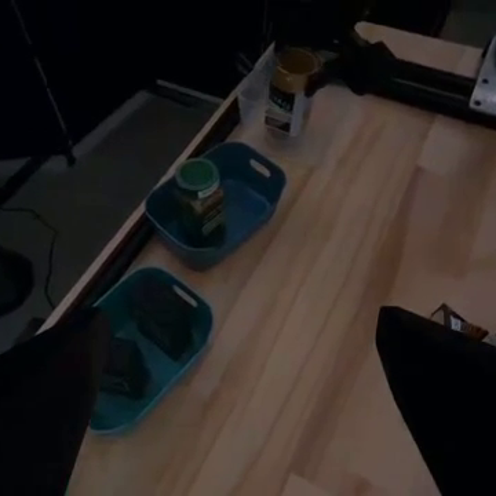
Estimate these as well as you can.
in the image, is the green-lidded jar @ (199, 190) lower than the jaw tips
no
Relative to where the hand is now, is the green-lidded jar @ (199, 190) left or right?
left
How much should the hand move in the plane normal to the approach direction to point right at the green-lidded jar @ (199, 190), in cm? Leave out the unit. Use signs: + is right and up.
[-2, -4]
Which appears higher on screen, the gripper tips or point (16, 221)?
point (16, 221)
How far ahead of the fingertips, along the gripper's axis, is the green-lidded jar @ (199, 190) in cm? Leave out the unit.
34
